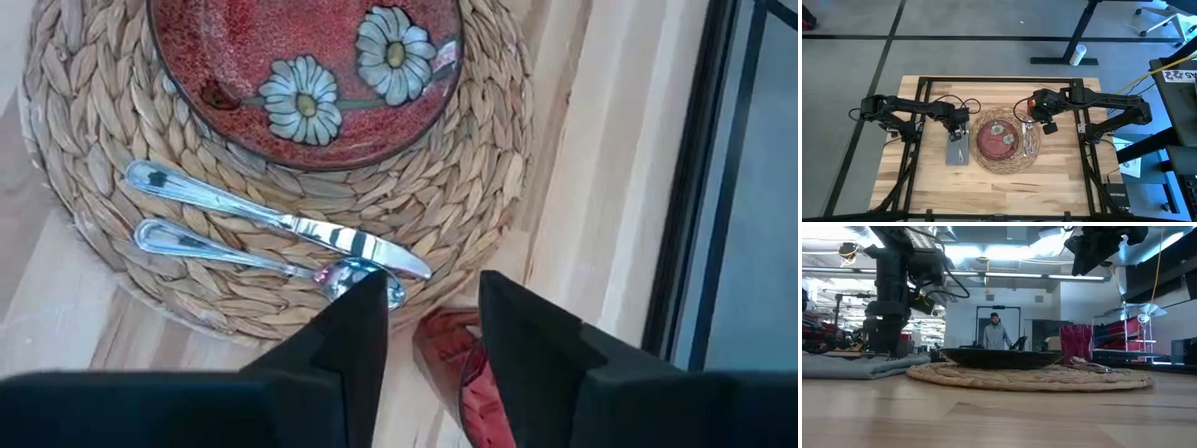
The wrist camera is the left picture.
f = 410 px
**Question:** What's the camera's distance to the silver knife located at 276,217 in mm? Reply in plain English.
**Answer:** That's 281 mm.

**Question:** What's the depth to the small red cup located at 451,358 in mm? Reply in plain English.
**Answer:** About 233 mm from the camera.

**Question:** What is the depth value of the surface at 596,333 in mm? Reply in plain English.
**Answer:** The depth is 71 mm.

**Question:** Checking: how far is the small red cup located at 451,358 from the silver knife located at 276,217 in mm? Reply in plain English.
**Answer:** It's about 150 mm.

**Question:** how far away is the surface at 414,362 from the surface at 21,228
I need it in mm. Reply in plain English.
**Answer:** That's roughly 276 mm.

